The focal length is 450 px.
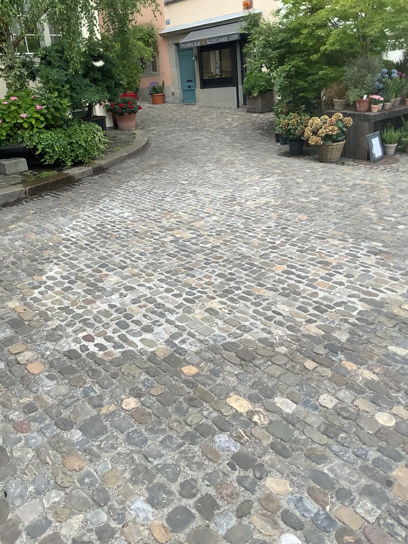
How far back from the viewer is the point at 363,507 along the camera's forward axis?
66.0 inches

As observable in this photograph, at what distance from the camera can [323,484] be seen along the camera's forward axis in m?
1.78

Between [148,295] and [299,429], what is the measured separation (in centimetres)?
163

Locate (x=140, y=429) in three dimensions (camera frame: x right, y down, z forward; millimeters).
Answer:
(-289, 750, 2078)

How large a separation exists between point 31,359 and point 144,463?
1.10 metres

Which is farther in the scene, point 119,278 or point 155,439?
point 119,278

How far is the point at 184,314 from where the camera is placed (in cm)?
307

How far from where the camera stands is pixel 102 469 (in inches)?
73.8

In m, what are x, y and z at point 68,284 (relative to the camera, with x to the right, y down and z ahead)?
(-1.07, 0.15, 3.58)

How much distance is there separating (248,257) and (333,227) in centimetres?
118

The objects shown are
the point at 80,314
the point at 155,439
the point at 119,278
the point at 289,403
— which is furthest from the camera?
the point at 119,278

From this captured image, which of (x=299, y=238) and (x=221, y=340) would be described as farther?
(x=299, y=238)

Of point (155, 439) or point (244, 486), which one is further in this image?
point (155, 439)

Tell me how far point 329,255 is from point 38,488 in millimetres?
2935

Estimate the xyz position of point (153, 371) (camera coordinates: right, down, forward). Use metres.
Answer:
(-0.27, 0.58, 2.48)

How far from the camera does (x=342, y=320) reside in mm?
2914

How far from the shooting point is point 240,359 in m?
2.58

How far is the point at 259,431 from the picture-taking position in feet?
6.72

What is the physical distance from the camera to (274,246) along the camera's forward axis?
4.18 metres

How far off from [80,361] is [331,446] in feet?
4.68

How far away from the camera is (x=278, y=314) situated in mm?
3021

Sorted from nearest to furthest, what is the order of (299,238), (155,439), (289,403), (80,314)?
1. (155,439)
2. (289,403)
3. (80,314)
4. (299,238)

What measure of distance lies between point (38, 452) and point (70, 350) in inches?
31.5
